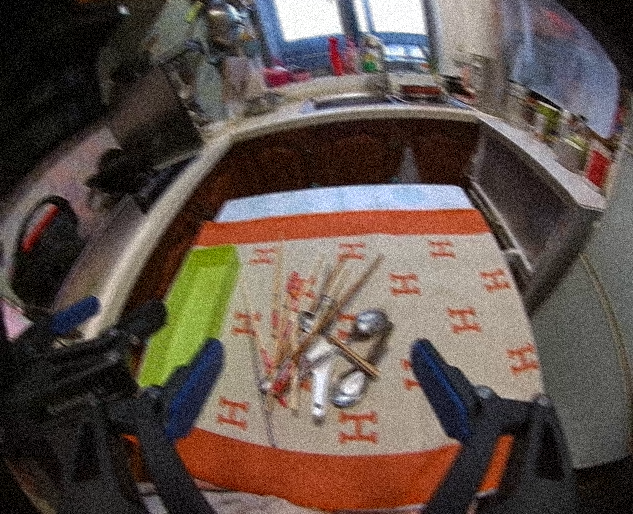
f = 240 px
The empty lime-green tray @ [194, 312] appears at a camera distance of 41.2 centimeters.
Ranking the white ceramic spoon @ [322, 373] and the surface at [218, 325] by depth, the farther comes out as the surface at [218, 325].
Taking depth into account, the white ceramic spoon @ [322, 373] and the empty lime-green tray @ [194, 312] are 26.9 centimeters apart.
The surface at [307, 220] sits 52.5 centimeters from the camera.
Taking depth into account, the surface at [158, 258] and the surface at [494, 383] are 74.3 centimeters apart.
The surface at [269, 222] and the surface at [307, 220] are 9.2 centimeters apart.
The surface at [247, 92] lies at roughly 103.1 centimeters from the camera.
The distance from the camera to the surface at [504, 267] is 34.9 centimeters.
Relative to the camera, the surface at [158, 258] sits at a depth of 52.7 centimeters.
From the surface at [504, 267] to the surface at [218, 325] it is 52.1 centimeters.
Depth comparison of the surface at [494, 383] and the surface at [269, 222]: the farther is the surface at [269, 222].
